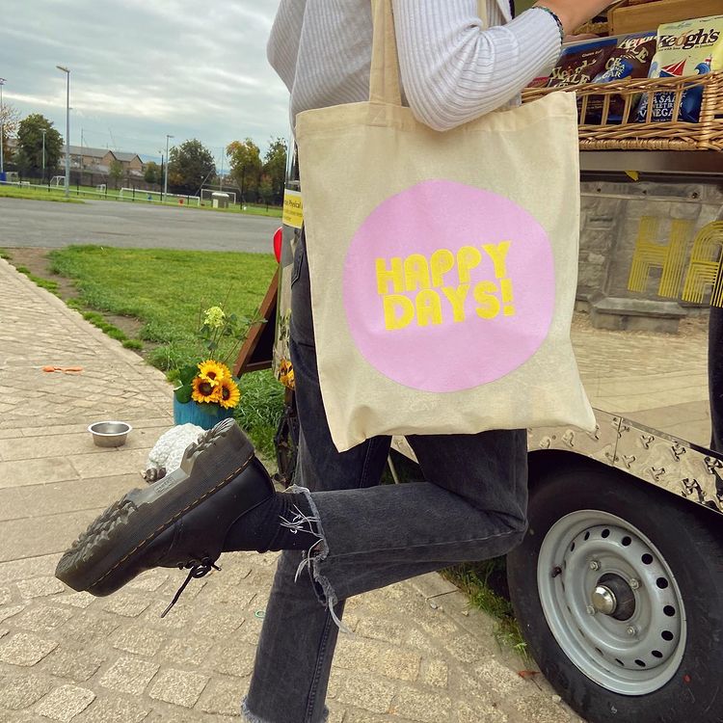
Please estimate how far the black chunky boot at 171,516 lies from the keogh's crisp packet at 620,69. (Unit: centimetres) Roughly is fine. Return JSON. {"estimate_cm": 98}
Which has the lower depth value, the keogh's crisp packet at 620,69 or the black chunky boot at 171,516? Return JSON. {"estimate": "black chunky boot"}
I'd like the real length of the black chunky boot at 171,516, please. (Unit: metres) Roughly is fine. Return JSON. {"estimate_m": 0.30}
